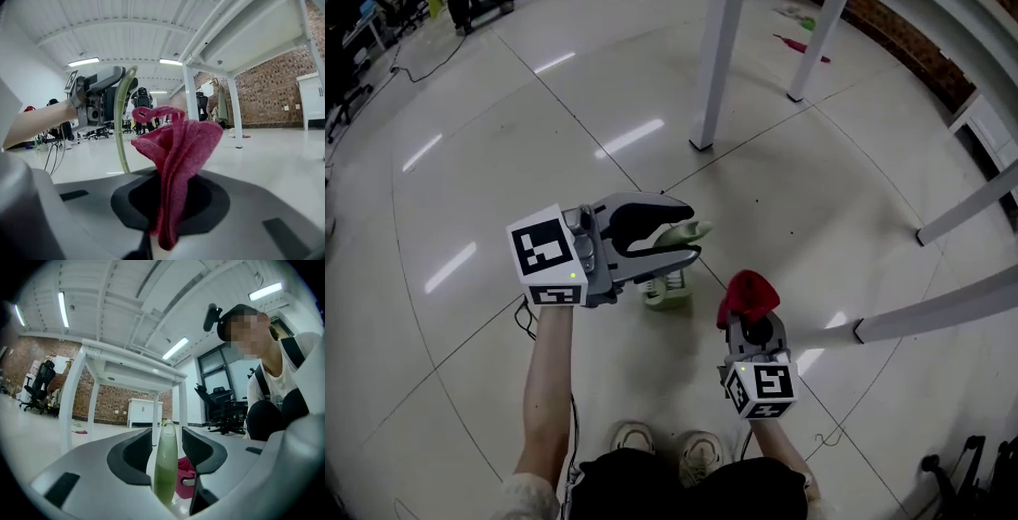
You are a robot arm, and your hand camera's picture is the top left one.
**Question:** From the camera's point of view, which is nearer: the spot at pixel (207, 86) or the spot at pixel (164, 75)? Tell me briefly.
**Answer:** The spot at pixel (207, 86) is closer to the camera.

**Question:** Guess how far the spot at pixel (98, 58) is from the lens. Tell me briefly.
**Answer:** Somewhere near 208 centimeters.

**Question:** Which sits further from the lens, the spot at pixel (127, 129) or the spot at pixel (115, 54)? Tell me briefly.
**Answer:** The spot at pixel (127, 129) is the more distant one.

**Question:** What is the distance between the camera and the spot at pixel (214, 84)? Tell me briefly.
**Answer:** Depth: 219 centimeters.

